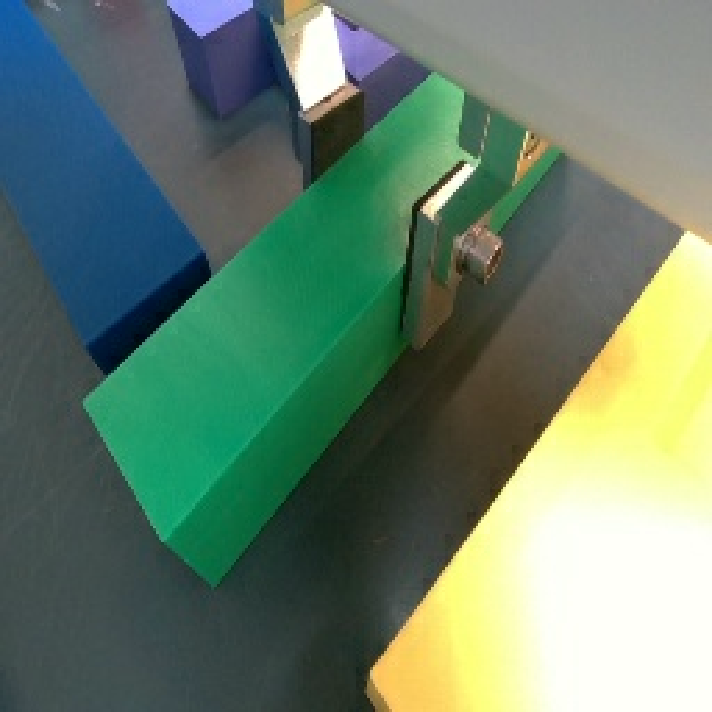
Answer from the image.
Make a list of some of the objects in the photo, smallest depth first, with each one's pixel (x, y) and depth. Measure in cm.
- yellow block: [585, 585]; 7.0 cm
- blue block: [115, 254]; 12.4 cm
- purple block: [385, 76]; 17.7 cm
- purple block: [223, 48]; 19.1 cm

